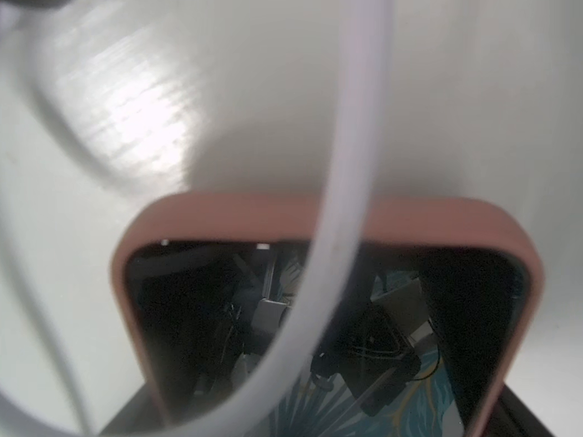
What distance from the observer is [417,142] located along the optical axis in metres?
0.071

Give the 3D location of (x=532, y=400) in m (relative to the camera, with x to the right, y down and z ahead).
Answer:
(0.076, 0.053, 0.119)

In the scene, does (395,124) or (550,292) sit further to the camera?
(550,292)

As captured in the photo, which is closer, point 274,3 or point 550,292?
point 274,3

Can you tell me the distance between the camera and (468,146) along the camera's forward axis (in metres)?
0.071

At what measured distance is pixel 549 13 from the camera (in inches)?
2.21

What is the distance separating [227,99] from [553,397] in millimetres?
130

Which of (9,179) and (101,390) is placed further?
(101,390)

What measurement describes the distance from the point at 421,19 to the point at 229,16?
0.106 ft

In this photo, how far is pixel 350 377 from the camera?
77 mm

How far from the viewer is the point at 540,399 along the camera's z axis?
119 millimetres

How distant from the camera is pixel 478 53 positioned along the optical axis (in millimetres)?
60

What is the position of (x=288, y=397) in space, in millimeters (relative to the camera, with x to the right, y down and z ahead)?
(0, 33, 81)

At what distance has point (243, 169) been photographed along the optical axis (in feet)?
0.250

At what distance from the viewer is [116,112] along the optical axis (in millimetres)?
70

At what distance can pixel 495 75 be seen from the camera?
6.3cm

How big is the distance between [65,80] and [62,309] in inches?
2.23

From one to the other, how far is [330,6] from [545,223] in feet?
0.217

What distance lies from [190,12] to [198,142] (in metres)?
0.022

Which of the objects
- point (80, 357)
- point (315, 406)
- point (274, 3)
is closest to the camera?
point (274, 3)

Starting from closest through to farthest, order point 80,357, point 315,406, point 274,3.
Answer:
point 274,3 < point 315,406 < point 80,357

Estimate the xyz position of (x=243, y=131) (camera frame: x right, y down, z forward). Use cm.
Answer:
(-0.9, -1.6, 7.1)

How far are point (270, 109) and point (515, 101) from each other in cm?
4.6
